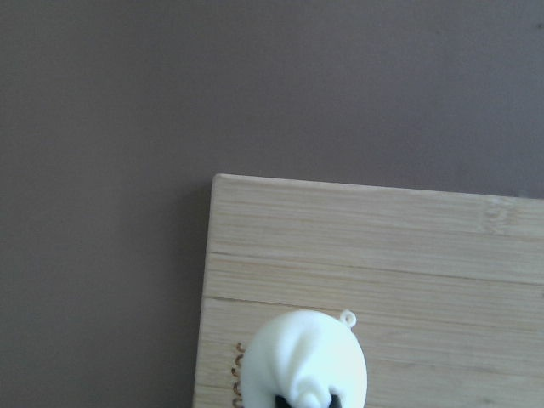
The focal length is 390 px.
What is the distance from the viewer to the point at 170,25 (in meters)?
0.226

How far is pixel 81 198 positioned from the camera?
227 millimetres

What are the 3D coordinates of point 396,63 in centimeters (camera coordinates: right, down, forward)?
(6.9, -7.8, 21.9)

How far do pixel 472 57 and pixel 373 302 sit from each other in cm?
14.4

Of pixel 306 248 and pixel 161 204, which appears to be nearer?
pixel 306 248

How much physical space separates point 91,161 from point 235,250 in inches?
3.97

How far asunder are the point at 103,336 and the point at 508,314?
8.56 inches

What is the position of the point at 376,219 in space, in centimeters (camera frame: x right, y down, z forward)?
(5.3, 0.9, 20.1)

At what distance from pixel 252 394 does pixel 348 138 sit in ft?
0.452

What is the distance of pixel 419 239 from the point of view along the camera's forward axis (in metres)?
0.199

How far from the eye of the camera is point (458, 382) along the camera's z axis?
0.196m

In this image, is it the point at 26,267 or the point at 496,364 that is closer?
the point at 496,364

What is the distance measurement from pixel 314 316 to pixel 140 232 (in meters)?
0.113

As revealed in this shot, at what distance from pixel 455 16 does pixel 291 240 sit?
15.4 cm

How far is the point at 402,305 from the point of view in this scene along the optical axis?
198mm

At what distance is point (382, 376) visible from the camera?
19.8cm

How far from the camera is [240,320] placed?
0.203 meters

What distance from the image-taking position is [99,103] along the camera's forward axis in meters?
0.228

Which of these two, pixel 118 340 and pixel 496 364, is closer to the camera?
pixel 496 364

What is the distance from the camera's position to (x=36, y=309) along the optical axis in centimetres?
22.7

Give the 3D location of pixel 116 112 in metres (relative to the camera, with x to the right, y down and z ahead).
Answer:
(-0.090, -0.052, 0.227)
